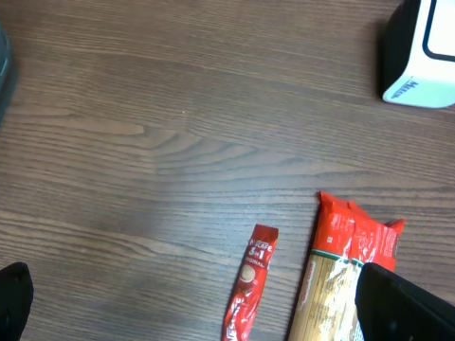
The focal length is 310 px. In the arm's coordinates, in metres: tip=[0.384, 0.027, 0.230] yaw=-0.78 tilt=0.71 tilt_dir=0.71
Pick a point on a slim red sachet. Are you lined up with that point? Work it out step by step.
Slim red sachet: at (242, 311)
Spot straight below the gripper: (173, 258)
Offset right in the image ≈ 0.070 m
Offset up in the image ≈ -0.051 m
Image right, in the arm's axes = (cos(yaw), sin(yaw)) = (cos(-0.78), sin(-0.78)) = (0.711, -0.703)
Image up, in the arm's axes = (-sin(yaw), cos(yaw)) = (0.703, 0.711)
Move = offset right × image right + offset up × image up = 0.070 × (0.711, -0.703) + (-0.051) × (0.703, 0.711) = (0.014, -0.085) m
Target = tip + move = (0.384, 0.027) + (0.014, -0.085) = (0.398, -0.058) m
Length of the move = √(0.014² + (-0.085)²) = 0.086 m
Lined up (within 0.02 m)? 0.086 ≥ 0.02, so no
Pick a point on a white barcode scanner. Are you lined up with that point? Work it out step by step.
White barcode scanner: at (438, 34)
Spot straight below the gripper: (173, 258)
Offset right in the image ≈ 0.269 m
Offset up in the image ≈ 0.226 m
Image right, in the arm's axes = (cos(yaw), sin(yaw)) = (cos(-0.78), sin(-0.78)) = (0.711, -0.703)
Image up, in the arm's axes = (-sin(yaw), cos(yaw)) = (0.703, 0.711)
Move = offset right × image right + offset up × image up = 0.269 × (0.711, -0.703) + 0.226 × (0.703, 0.711) = (0.350, -0.028) m
Target = tip + move = (0.384, 0.027) + (0.350, -0.028) = (0.734, -0.001) m
Length of the move = √(0.350² + (-0.028)²) = 0.351 m
Lined up (within 0.02 m)? 0.351 ≥ 0.02, so no
